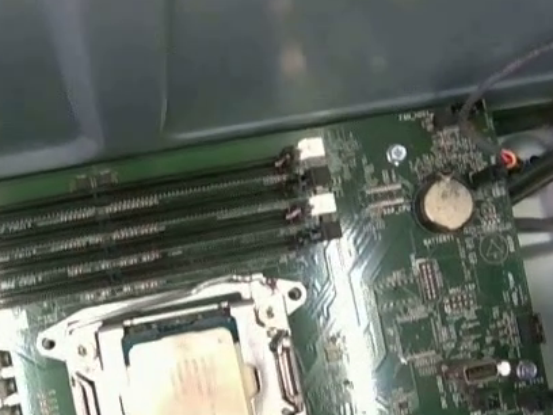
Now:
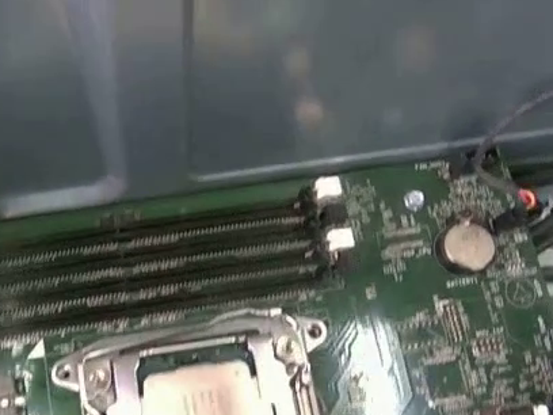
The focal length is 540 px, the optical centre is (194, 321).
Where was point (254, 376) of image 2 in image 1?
[236, 341]
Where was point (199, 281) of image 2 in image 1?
[180, 246]
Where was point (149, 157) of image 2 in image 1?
[126, 123]
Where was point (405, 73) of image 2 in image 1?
[397, 37]
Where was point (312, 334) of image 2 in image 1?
[292, 296]
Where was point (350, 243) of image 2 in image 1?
[332, 208]
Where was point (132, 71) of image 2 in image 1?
[108, 49]
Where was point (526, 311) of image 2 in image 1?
[497, 267]
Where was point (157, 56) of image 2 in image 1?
[136, 35]
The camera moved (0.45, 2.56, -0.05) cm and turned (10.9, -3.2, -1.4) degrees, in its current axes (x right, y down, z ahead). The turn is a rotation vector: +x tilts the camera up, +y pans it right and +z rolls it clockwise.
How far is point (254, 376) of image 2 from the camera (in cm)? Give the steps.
Match in image 1: (236, 341)
Lens distortion: small
Corrected for the turn = (236, 341) rotated by (-10.9, 3.2, 1.4) degrees = (266, 448)
Parallax in y = 448 − 376 = 72 px
Pixels from centre = 448 − 321 = 127 px
Depth = (focal length × move down − pixels from centre × move ahead) ÷ parallax = (540 × 2.56 − 127 × (-0.05)) ÷ 72 = (1382.4 − (-6.35)) ÷ 72 = 1388.75 ÷ 72 = 19.3 cm
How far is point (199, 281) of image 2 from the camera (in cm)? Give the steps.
Match in image 1: (180, 246)
Lens distortion: small
Corrected for the turn = (180, 246) rotated by (-10.9, 3.2, 1.4) degrees = (211, 349)
Parallax in y = 349 − 281 = 68 px
Pixels from centre = 349 − 321 = 28 px
Depth = (focal length × move down − pixels from centre × move ahead) ÷ parallax = (540 × 2.56 − 28 × (-0.05)) ÷ 68 = (1382.4 − (-1.4)) ÷ 68 = 1383.8 ÷ 68 = 20.3 cm
